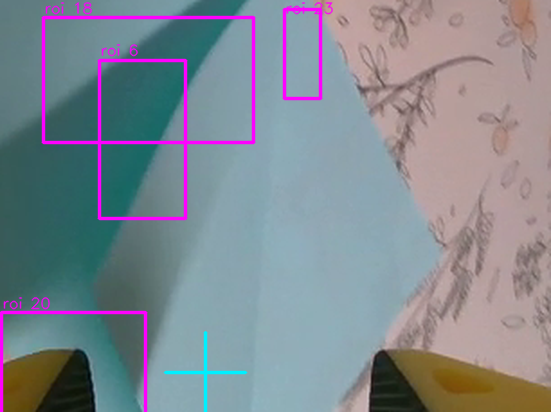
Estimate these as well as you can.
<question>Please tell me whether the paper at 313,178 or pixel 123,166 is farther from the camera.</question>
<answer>The paper at 313,178</answer>
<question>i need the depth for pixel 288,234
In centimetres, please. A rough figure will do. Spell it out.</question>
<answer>Sixteen centimetres</answer>
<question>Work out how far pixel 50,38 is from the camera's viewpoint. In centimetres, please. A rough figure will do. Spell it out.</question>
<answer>Eleven centimetres</answer>
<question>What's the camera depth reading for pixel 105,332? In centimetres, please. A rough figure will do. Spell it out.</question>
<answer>Thirteen centimetres</answer>
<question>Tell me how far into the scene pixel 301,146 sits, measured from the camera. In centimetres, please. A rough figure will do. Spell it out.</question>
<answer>Sixteen centimetres</answer>
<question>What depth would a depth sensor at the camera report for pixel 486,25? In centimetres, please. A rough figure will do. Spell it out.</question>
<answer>Twenty-one centimetres</answer>
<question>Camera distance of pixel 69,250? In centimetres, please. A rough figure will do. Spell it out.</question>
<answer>Twelve centimetres</answer>
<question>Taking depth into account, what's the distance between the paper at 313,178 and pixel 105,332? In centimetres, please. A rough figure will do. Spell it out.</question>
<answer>Six centimetres</answer>
